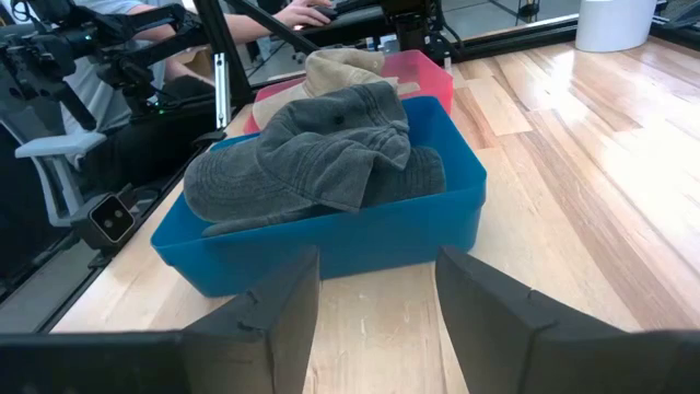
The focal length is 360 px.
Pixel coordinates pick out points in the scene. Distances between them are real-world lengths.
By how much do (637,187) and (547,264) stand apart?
121 millimetres

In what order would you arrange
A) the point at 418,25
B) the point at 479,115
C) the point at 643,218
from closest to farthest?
the point at 643,218 → the point at 479,115 → the point at 418,25

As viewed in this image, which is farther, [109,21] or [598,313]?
[109,21]

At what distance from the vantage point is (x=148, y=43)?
79.8 cm

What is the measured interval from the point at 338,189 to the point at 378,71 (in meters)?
0.29

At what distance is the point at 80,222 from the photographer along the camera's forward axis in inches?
14.23

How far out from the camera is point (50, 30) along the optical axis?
634 millimetres

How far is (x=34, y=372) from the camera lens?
1.36 inches

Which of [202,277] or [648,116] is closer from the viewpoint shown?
[202,277]

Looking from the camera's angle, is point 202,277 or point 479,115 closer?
point 202,277

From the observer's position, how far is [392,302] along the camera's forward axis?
0.833 feet

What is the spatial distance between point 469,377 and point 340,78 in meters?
0.39

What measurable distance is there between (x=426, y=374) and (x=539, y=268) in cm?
11.3

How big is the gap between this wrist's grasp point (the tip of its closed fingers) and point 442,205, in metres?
0.13

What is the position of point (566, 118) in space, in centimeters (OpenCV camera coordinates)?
(25.5, -9.4, 40.8)

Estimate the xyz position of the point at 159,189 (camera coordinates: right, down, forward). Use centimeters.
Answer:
(-26.0, -1.3, 48.8)

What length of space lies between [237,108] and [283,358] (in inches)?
28.71

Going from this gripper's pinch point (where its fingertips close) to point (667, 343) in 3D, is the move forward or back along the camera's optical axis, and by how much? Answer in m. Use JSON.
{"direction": "back", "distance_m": 0.071}

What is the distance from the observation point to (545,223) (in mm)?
283

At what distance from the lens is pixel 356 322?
0.25 meters

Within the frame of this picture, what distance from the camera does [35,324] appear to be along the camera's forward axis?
0.32m

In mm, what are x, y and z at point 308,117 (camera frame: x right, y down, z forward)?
(-35, -74, 323)

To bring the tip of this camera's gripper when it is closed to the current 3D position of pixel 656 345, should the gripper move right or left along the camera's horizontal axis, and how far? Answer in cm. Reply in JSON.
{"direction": "right", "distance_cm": 2.5}

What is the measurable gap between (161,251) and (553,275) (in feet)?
0.91

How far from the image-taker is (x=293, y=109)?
31.9cm

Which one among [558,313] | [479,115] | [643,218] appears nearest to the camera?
[558,313]

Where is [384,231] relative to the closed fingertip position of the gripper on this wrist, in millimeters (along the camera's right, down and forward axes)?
(16, 4, 137)
